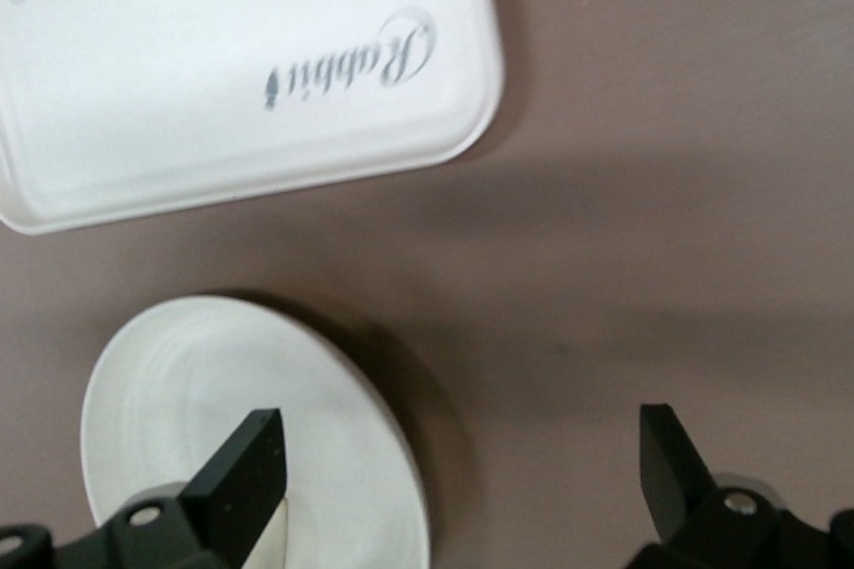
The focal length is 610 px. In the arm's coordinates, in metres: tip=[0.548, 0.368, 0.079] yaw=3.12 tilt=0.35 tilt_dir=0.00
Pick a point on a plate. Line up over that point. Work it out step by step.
Plate: pixel (195, 362)
Where the gripper would land: (543, 323)
Gap right in the picture ≈ -0.171 m
Gap up in the picture ≈ -0.034 m
Picture right, in the arm's axes = (cos(yaw), sin(yaw)) = (cos(3.12), sin(3.12)) = (-1.000, 0.022)
Picture up, in the arm's axes = (-sin(yaw), cos(yaw)) = (-0.022, -1.000)
Move = gap right · picture right + gap up · picture up = -0.171 · (-1.000, 0.022) + (-0.034) · (-0.022, -1.000) = (0.172, 0.030) m
Target = tip + move = (0.548, 0.368) + (0.172, 0.030) = (0.720, 0.398) m
Distance to move = √(0.172² + 0.030²) = 0.175 m
Lined up before the move (within 0.02 m)? 0.175 ≥ 0.02, so no
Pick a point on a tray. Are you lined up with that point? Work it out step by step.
Tray: pixel (247, 8)
Where the gripper would land: (543, 323)
Gap right in the picture ≈ -0.123 m
Gap up in the picture ≈ 0.128 m
Picture right, in the arm's axes = (cos(yaw), sin(yaw)) = (cos(3.12), sin(3.12)) = (-1.000, 0.022)
Picture up, in the arm's axes = (-sin(yaw), cos(yaw)) = (-0.022, -1.000)
Move = gap right · picture right + gap up · picture up = -0.123 · (-1.000, 0.022) + 0.128 · (-0.022, -1.000) = (0.120, -0.131) m
Target = tip + move = (0.548, 0.368) + (0.120, -0.131) = (0.668, 0.237) m
Distance to move = √(0.120² + (-0.131)²) = 0.178 m
Lined up (within 0.02 m)? 0.178 ≥ 0.02, so no
